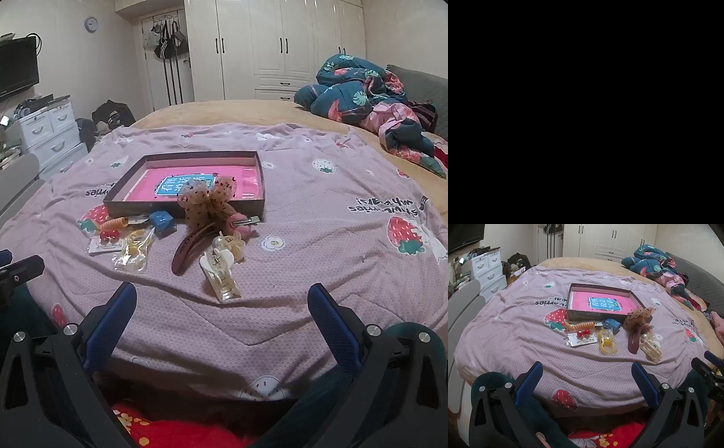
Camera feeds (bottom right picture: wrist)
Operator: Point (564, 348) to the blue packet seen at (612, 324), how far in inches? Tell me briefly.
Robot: Best guess: 5.9 inches.
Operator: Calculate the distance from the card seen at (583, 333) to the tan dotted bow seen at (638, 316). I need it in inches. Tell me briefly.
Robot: About 6.8 inches.
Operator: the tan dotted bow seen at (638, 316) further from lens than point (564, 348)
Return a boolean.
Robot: True
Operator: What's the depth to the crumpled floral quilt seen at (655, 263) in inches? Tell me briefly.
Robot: It's 35.3 inches away.
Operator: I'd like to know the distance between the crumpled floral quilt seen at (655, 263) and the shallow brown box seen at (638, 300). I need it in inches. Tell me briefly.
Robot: About 41.4 inches.
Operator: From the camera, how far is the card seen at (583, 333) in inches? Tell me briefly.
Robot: Estimated at 10.9 inches.
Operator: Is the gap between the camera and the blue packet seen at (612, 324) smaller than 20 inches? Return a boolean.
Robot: True
